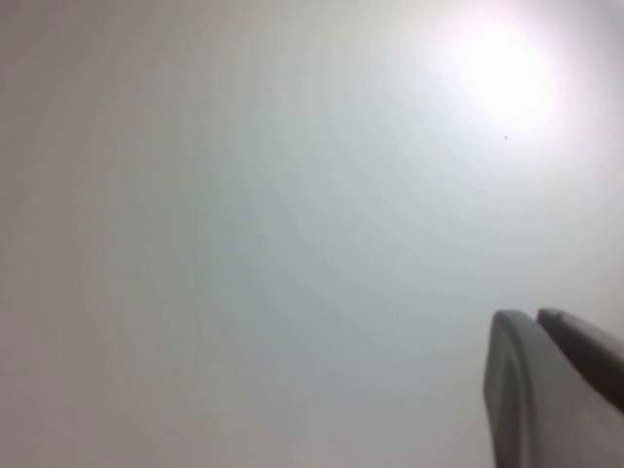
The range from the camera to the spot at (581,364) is 0.087m.
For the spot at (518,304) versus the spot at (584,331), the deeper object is the spot at (518,304).
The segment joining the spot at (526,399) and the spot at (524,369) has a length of 0.013m.
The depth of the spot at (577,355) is 0.091m.
